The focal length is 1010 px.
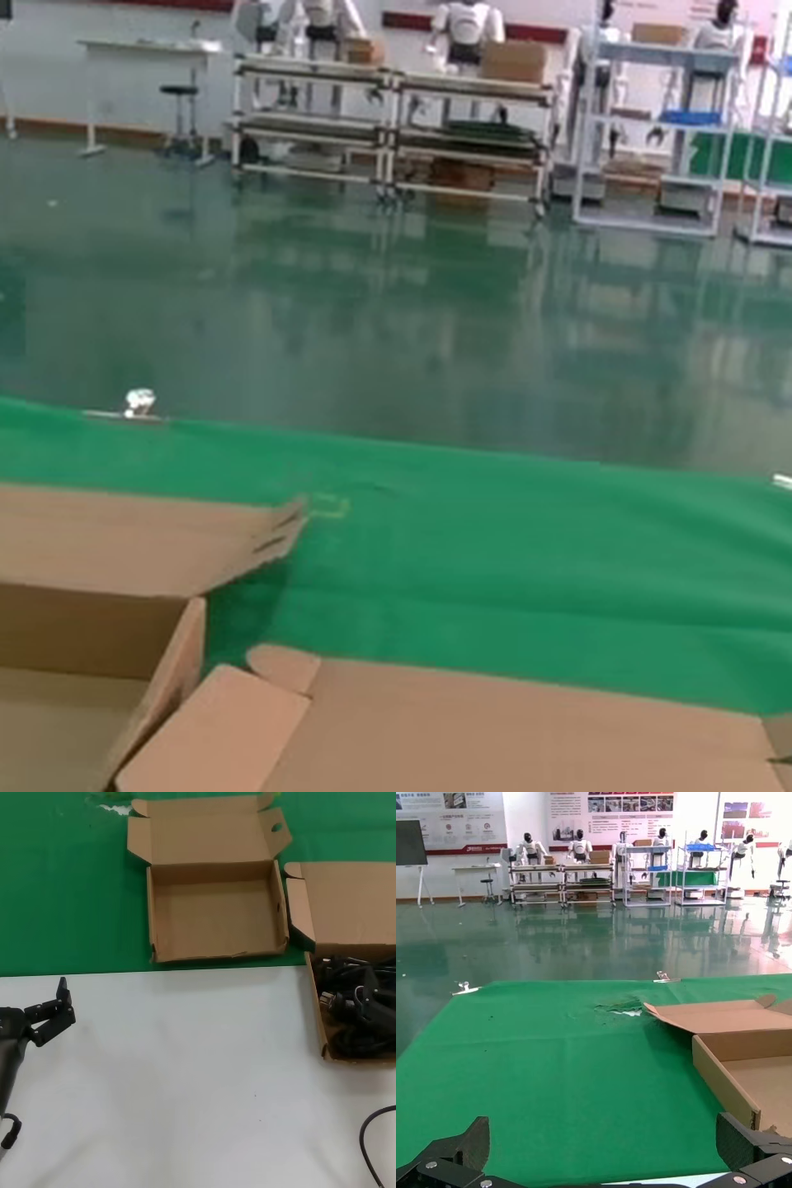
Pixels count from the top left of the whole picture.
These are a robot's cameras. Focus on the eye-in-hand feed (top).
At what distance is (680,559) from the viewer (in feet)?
2.319

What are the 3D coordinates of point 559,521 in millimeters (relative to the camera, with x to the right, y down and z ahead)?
(125, 96, 758)

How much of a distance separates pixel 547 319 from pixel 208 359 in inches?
65.17

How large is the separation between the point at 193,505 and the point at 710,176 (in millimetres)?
6264

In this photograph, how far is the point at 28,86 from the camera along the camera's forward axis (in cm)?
719.0

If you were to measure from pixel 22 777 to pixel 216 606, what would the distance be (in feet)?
0.565

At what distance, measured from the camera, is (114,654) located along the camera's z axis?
0.523 metres

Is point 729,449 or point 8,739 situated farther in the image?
point 729,449

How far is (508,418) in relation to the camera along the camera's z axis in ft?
11.007

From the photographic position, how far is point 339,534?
2.335 feet

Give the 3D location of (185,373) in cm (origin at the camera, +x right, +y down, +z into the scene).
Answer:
(-71.7, -7.7, 348.7)

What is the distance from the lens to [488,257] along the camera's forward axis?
5.481m

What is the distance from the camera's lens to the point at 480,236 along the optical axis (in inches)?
233.95

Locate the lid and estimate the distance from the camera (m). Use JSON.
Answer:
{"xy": [513, 791], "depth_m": 0.422}

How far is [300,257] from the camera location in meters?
5.139

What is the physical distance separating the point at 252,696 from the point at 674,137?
261.72 inches

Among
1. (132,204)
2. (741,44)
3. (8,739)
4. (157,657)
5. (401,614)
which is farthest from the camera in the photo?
(741,44)
